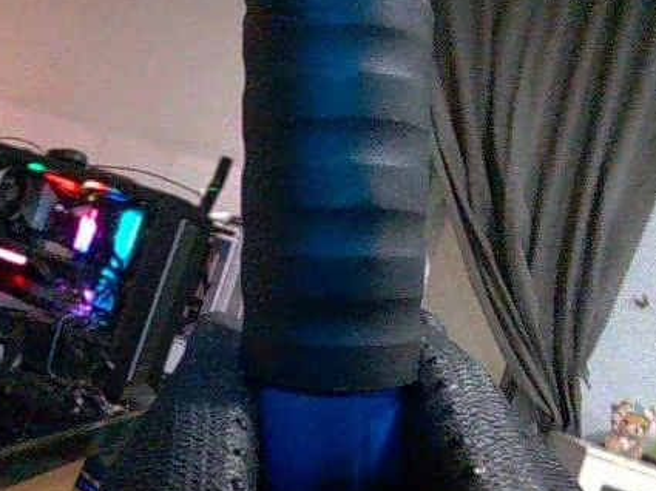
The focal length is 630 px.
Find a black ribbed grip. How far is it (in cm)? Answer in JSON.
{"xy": [338, 23], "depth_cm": 6.4}
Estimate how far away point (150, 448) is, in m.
0.063
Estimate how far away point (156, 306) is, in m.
1.145
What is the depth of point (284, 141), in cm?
6.7
